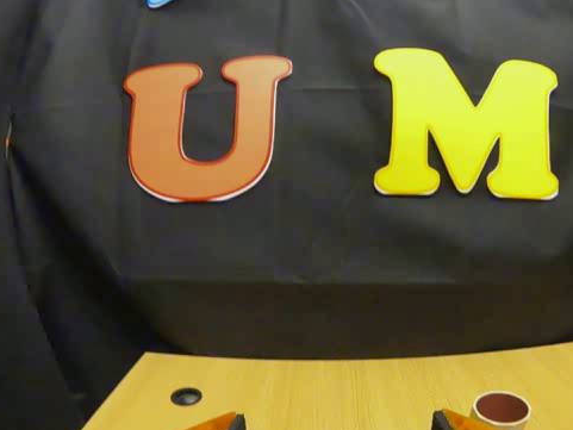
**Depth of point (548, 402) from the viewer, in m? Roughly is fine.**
0.34

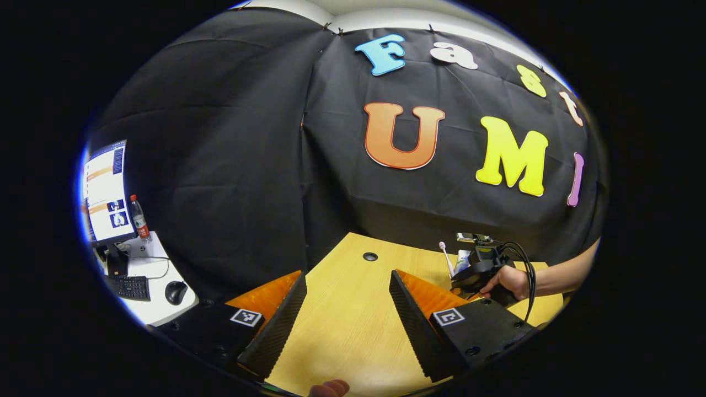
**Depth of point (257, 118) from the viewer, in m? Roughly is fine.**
0.54

